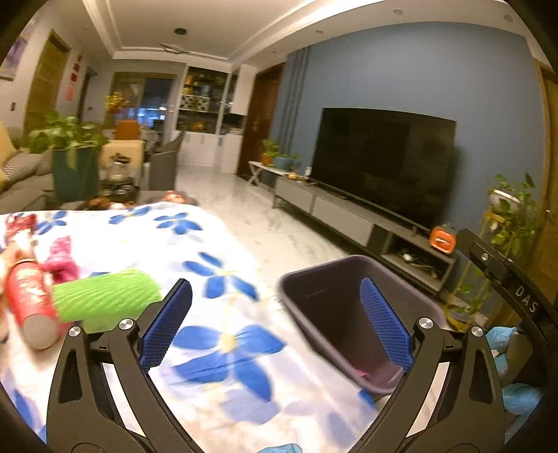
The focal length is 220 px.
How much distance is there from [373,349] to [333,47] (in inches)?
117.05

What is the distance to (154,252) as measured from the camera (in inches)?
10.19

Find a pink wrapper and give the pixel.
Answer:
(61, 260)

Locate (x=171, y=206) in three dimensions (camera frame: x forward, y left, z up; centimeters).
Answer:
(43.1, 23.4, 3.5)

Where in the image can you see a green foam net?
(105, 300)

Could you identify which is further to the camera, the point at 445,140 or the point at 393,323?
the point at 445,140

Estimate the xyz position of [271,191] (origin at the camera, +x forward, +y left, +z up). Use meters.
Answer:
(3.141, 0.085, 0.460)

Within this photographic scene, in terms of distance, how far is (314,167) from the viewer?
86.53 inches

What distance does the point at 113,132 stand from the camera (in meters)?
2.197

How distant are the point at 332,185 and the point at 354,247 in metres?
0.637

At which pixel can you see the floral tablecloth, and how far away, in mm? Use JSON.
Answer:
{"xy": [223, 342], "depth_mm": 166}

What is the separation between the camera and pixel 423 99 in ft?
3.927

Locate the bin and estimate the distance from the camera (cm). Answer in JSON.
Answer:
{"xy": [324, 307], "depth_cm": 38.8}

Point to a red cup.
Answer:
[28,307]

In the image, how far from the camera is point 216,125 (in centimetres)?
440.2

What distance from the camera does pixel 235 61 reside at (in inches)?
141.36

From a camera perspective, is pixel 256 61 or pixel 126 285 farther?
pixel 256 61

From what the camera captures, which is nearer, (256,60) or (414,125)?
(414,125)

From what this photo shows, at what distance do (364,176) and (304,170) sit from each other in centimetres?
102.0

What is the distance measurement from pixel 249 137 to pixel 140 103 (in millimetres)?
2709

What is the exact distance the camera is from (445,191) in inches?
42.67

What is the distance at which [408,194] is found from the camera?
4.403 ft
